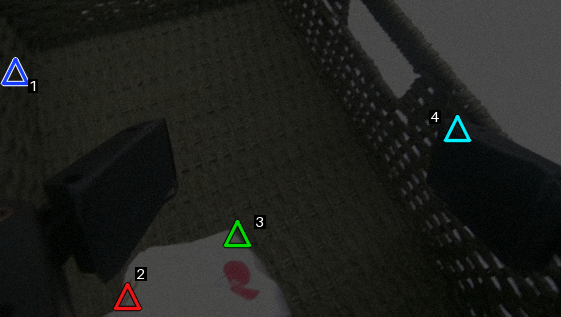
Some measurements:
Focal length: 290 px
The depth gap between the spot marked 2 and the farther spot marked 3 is 0.065 meters.
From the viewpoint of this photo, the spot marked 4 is 0.081 meters away.
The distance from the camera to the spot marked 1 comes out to 0.231 meters.
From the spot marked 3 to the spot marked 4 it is 0.168 meters.
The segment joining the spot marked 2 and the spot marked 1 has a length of 0.213 meters.
